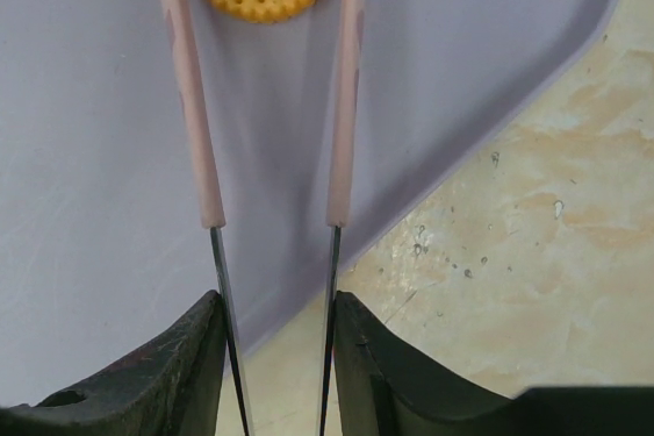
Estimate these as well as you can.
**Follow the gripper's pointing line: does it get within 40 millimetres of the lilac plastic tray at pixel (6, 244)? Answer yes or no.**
No

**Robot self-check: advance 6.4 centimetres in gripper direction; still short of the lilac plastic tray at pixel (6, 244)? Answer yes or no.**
No

